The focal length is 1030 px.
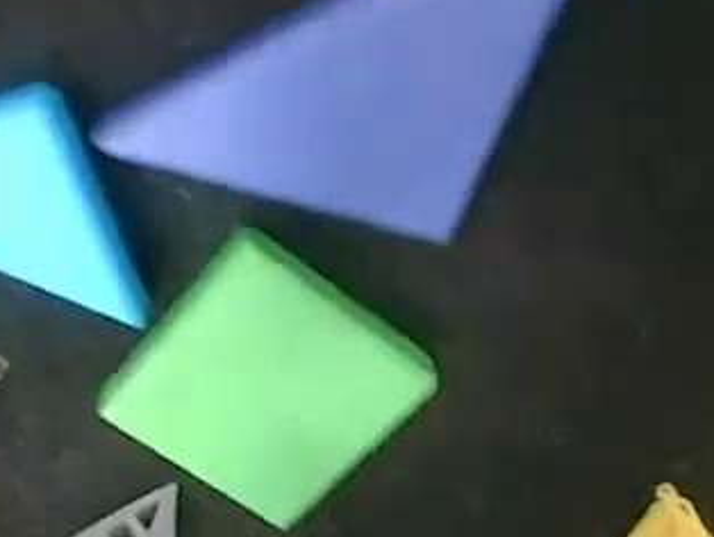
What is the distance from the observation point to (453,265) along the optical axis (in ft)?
0.472

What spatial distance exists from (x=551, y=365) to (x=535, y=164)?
3.2 cm

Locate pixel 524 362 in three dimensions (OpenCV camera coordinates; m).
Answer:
(0.024, 0.014, 0.152)

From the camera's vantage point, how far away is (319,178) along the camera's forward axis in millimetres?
128

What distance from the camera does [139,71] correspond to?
0.127 m

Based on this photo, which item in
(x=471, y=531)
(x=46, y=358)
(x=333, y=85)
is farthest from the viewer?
(x=471, y=531)

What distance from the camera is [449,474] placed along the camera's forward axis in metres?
0.162

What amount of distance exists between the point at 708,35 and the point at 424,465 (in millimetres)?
72

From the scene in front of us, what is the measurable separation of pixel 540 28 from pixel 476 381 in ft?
0.176

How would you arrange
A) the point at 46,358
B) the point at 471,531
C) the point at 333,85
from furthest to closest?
1. the point at 471,531
2. the point at 46,358
3. the point at 333,85

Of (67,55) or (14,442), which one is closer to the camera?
(67,55)

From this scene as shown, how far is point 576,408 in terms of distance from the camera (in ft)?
0.516

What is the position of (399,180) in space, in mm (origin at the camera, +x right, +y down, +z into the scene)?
(5, -11, 129)

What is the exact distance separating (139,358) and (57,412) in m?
0.020

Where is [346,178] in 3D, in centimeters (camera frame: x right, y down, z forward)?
(-0.1, -1.1, 12.8)

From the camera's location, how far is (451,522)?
167mm

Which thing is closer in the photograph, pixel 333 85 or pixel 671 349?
pixel 333 85

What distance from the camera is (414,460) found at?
16.0 cm

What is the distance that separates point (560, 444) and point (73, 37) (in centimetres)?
9.2

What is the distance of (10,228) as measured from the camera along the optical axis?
0.416ft

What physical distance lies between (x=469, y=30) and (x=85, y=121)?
1.88 inches

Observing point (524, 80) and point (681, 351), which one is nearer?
point (524, 80)

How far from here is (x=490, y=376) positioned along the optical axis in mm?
153
